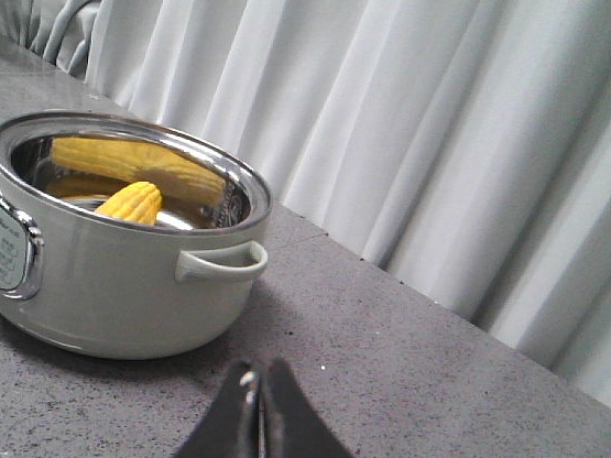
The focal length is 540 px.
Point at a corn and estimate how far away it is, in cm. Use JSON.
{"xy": [130, 161], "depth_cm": 54.2}
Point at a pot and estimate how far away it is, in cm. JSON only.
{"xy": [96, 283], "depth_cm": 37.4}
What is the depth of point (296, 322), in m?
0.57
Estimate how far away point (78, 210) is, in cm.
35.5
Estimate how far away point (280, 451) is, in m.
0.07
